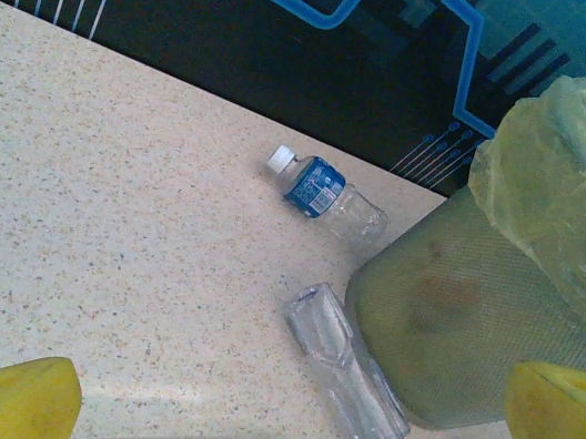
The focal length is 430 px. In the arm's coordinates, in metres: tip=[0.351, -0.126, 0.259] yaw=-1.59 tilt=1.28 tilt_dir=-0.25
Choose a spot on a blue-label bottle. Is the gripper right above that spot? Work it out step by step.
Blue-label bottle: pixel (325, 191)
Where the gripper would land: below the image
Gap right in the image: about 0.185 m
Gap up in the image: about 0.327 m
Image right, in the arm's axes = (cos(yaw), sin(yaw)) = (cos(-1.59), sin(-1.59)) = (-0.019, -1.000)
Image up, in the arm's axes = (-sin(yaw), cos(yaw)) = (1.000, -0.019)
Move = gap right * image right + gap up * image up = 0.185 * (-0.019, -1.000) + 0.327 * (1.000, -0.019) = (0.323, -0.191) m
New position = tip + move = (0.351, -0.126) + (0.323, -0.191) = (0.674, -0.317) m
Distance to move = sqrt(0.323^2 + (-0.191)^2) = 0.375 m
Lined up (within 0.02 m)? 0.375 >= 0.02, so no
